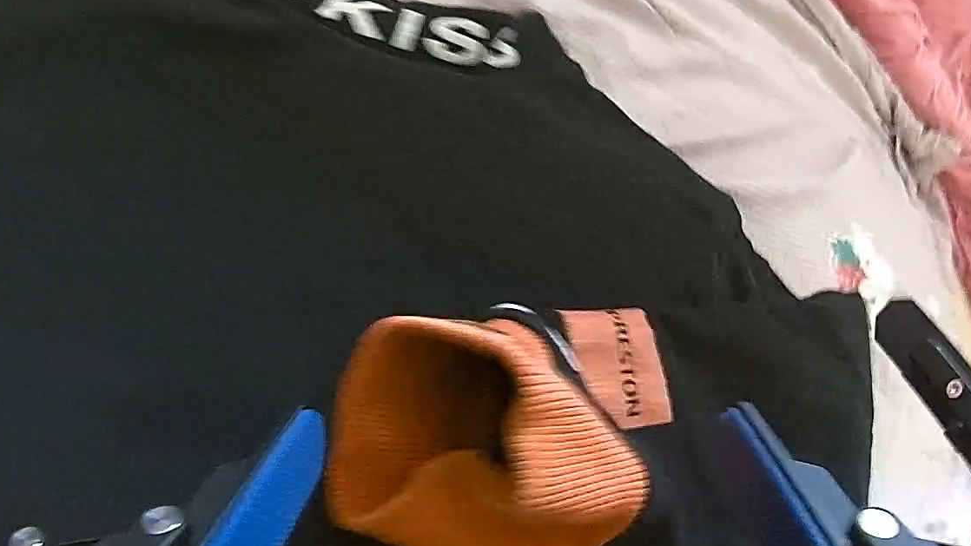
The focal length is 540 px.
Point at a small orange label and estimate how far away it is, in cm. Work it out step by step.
Position in the image: (611, 342)
Edges: (603, 310), (634, 428)
Span in pixels = √((634 - 603)² + (428 - 310)²) = 122 px
Real span ≈ 4.4 cm
Distance = focal length · real span / span in pixels = 540 · 4.4 / 122 = 19.5 cm
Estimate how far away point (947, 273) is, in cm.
50.9
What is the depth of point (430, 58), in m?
0.18
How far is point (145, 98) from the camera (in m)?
0.12
